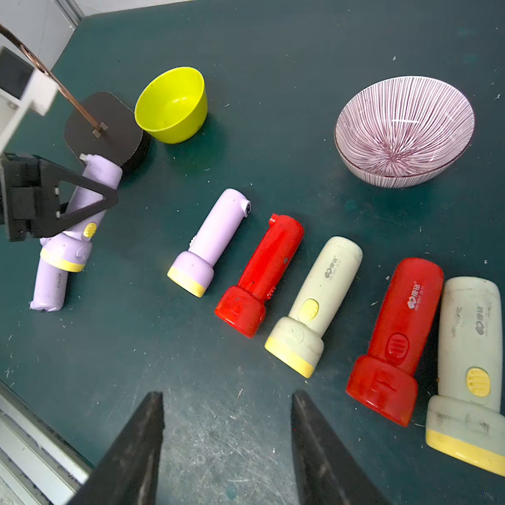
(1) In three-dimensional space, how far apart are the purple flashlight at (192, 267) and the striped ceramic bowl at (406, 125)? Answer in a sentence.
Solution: Taking depth into account, the purple flashlight at (192, 267) and the striped ceramic bowl at (406, 125) are 10.6 inches apart.
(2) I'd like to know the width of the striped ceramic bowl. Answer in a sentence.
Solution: The striped ceramic bowl measures 5.2 inches across.
